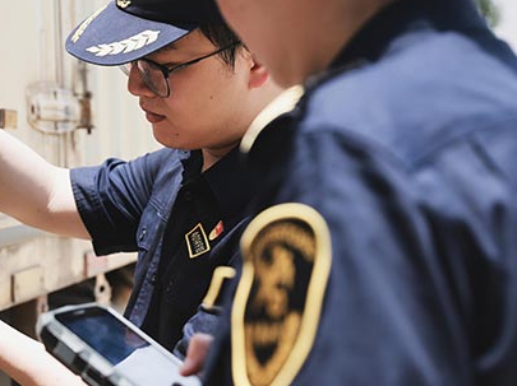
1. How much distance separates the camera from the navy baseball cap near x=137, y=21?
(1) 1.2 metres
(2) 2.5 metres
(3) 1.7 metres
(3) 1.7 metres
